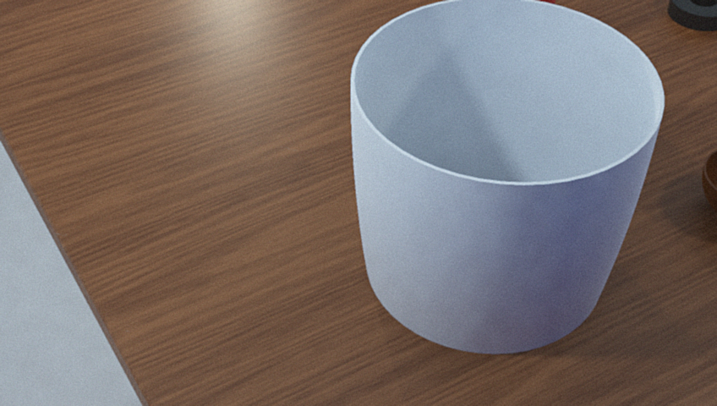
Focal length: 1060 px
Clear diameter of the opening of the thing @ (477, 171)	0.222 meters
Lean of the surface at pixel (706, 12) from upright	89 degrees
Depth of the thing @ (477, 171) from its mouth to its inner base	0.189 meters
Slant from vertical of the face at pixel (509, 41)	1 degree
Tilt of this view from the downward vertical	47 degrees
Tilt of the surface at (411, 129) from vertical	5 degrees
